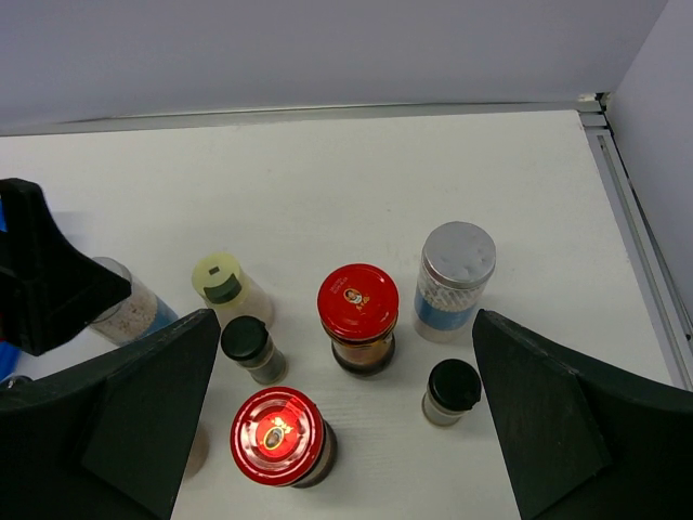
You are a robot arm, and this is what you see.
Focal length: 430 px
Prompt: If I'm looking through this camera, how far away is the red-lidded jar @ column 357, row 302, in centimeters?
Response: Approximately 33.9 cm.

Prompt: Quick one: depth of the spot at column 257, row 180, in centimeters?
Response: It's about 58.4 cm away.

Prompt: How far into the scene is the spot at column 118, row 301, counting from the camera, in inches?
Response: Approximately 12.9 in.

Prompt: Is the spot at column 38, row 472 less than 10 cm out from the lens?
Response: Yep

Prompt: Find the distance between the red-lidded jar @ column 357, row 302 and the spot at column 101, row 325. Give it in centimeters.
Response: I'd say 20.6 cm.

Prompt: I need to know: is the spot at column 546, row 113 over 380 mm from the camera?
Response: Yep

